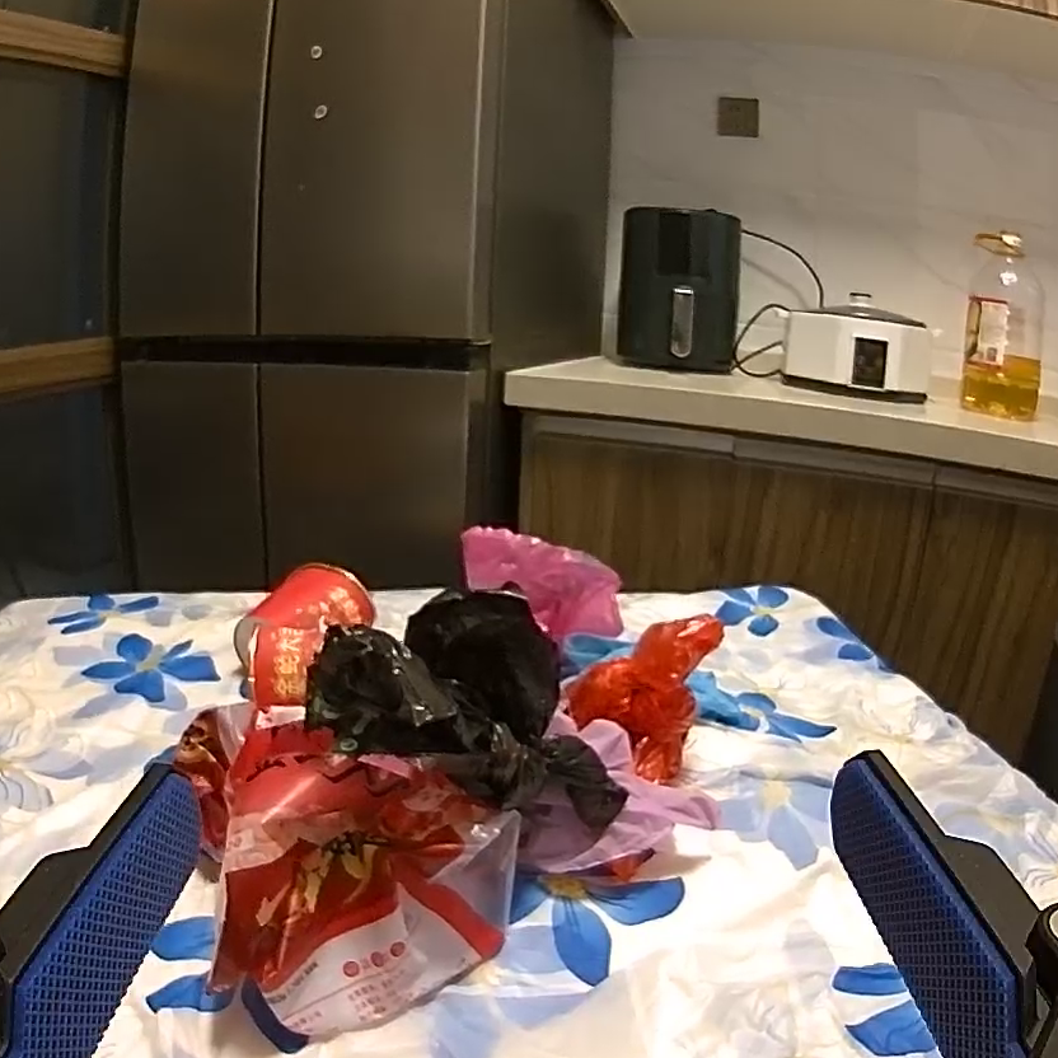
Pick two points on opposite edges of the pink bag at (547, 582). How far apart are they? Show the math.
True size: about 13.1 cm
Edges: (465, 531), (622, 629)
Size in pixels = sqrt((622 - 465)^2 + (629 - 531)^2) = 185 px
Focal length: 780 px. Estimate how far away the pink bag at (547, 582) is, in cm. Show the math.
Depth = focal length * true size / size in pixels = 780 * 13.1 / 185 = 55.2 cm
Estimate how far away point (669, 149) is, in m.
1.46
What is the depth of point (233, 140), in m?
1.04
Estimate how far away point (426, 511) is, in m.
1.11
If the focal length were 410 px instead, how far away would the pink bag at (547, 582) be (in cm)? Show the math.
Depth = focal length * true size / size in pixels = 410 * 13.1 / 185 = 29.0 cm
